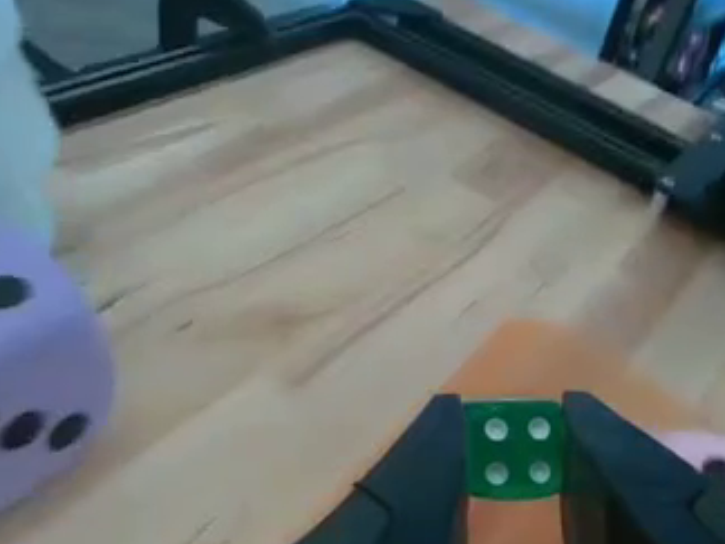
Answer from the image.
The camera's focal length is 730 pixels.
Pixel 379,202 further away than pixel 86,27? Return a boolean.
false
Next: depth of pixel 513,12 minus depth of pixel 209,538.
2.736m
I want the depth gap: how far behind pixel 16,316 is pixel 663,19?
1.480m
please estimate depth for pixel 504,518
0.305m
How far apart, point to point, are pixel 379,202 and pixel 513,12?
2.828m
